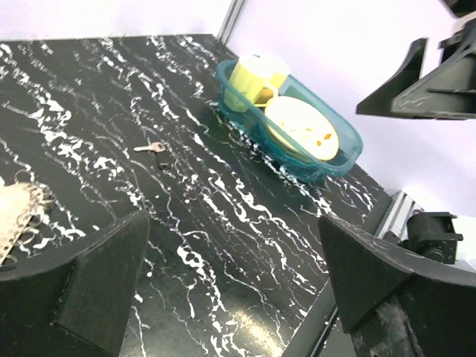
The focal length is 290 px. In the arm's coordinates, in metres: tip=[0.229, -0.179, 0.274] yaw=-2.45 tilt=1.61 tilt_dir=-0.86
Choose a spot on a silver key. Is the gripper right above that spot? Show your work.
Silver key: at (158, 148)
Spot straight below the gripper: (142, 342)
Offset right in the picture ≈ -0.045 m, after correcting for the viewing angle (in raw pixels, the point is right of the landing spot)
Offset up in the picture ≈ 0.308 m
Picture right, in the arm's axes = (cos(yaw), sin(yaw)) = (cos(-2.45), sin(-2.45)) = (-0.770, -0.638)
Picture up, in the arm's axes = (-sin(yaw), cos(yaw)) = (0.638, -0.770)
Move = offset right × picture right + offset up × picture up = -0.045 × (-0.770, -0.638) + 0.308 × (0.638, -0.770) = (0.231, -0.208) m
Goal = tip + move = (0.229, -0.179) + (0.231, -0.208) = (0.460, -0.387) m
Distance to move = √(0.231² + (-0.208)²) = 0.311 m
Lined up (within 0.02 m)? 0.311 ≥ 0.02, so no
